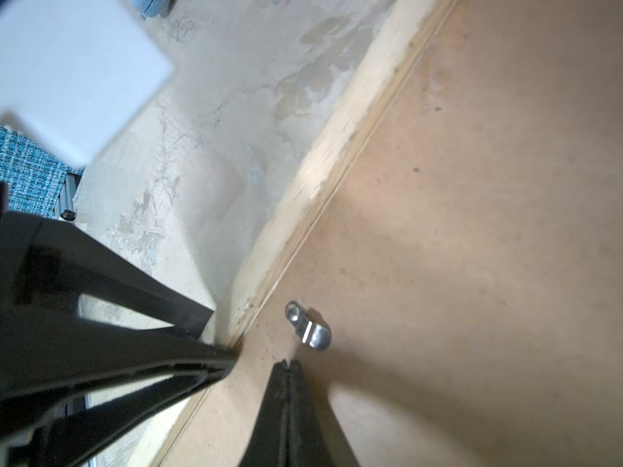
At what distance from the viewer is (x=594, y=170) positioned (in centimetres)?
6.9

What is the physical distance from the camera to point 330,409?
0.090 meters

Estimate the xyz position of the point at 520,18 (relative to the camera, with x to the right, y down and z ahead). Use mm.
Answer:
(59, -58, 81)

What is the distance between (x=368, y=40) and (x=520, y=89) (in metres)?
0.067

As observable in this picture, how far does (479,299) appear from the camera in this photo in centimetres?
7.4

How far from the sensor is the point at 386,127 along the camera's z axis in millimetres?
94

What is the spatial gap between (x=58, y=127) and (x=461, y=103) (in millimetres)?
100

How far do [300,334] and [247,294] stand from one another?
0.086 feet

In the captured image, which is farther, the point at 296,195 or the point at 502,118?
the point at 296,195

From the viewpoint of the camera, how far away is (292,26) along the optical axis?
0.487 feet

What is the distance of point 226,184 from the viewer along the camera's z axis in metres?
0.160

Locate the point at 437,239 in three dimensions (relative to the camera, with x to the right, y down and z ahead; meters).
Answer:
(0.036, 0.001, 0.081)

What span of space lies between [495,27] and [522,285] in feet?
0.234

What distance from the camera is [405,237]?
3.39 inches

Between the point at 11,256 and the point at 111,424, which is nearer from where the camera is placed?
the point at 11,256

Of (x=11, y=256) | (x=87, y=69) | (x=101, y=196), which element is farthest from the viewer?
(x=101, y=196)

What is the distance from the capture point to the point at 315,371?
0.095m

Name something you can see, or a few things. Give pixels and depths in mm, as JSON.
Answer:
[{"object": "small metal turn clip", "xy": [307, 327], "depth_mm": 98}, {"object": "backing board", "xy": [503, 202], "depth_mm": 74}]
